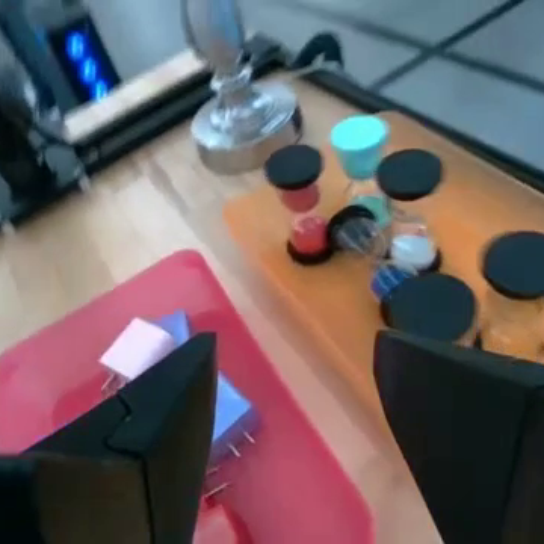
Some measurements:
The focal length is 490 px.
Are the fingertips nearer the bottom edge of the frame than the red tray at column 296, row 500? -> No.
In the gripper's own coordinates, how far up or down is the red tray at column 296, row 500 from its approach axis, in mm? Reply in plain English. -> The up/down offset of the red tray at column 296, row 500 from the tool axis, in gripper coordinates, is 195 millimeters down.
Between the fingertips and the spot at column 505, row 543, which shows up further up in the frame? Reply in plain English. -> The fingertips are further up in the frame.
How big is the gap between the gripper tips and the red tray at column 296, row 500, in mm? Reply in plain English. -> The Euclidean distance from the gripper fingertips to the red tray at column 296, row 500 is 245 millimeters.
